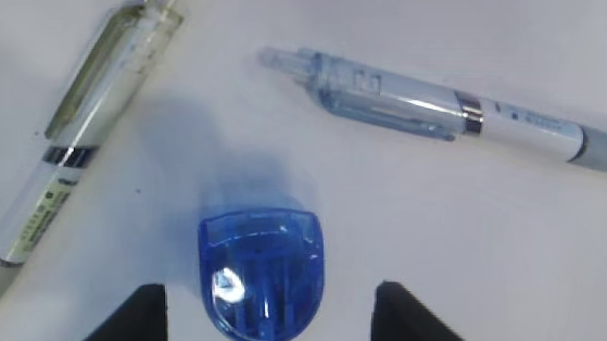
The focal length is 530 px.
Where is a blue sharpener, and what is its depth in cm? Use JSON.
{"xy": [260, 276], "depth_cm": 15.3}
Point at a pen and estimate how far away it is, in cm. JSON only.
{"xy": [54, 179], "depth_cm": 14.5}
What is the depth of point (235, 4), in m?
0.146
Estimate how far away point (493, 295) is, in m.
0.181
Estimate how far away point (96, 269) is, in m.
0.163
